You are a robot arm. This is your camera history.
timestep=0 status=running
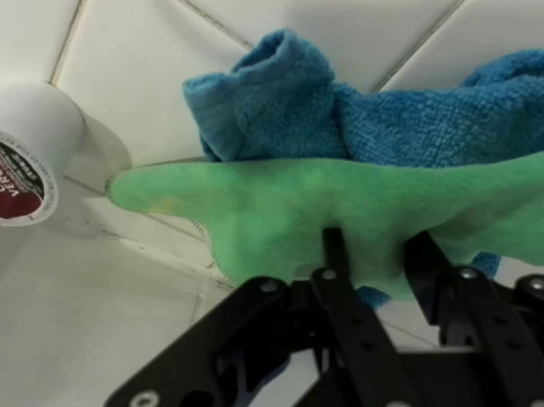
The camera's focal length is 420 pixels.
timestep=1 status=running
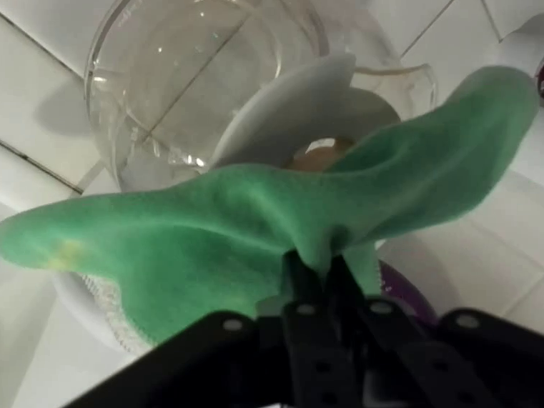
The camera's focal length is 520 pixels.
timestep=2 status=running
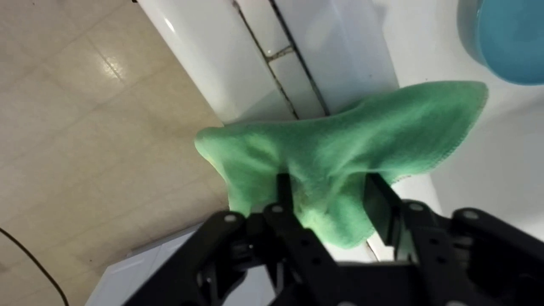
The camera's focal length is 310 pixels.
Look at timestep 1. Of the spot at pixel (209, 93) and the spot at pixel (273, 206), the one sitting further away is the spot at pixel (209, 93).
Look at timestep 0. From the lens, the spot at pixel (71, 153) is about 178 millimetres away.
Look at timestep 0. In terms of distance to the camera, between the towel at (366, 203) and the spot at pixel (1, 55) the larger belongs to the spot at pixel (1, 55).
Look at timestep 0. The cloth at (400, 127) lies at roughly 155 millimetres from the camera.
